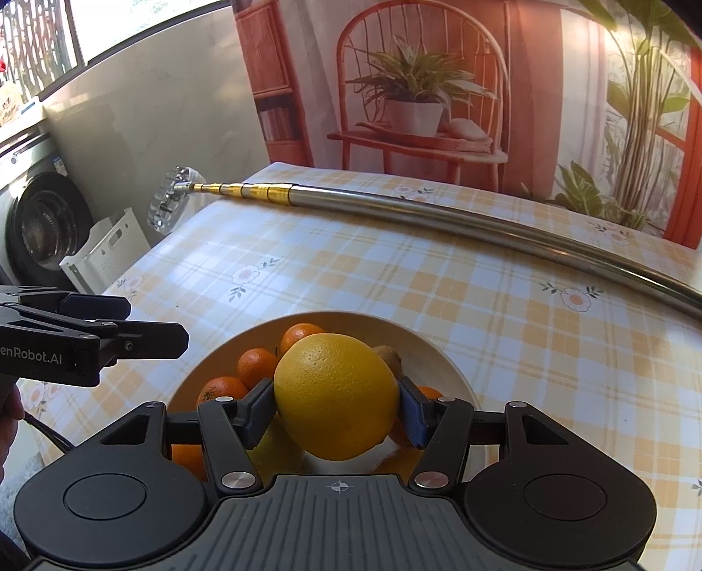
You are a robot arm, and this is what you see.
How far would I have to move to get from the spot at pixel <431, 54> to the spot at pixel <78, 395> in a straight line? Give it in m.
Straight line: 0.805 m.
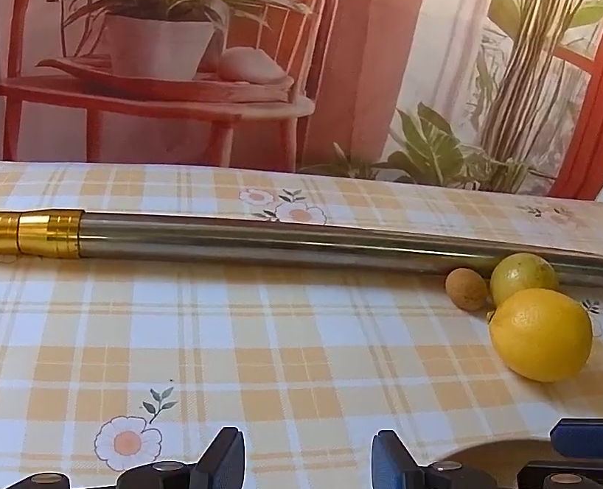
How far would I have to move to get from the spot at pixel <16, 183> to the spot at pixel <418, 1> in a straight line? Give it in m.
Straight line: 0.534 m.
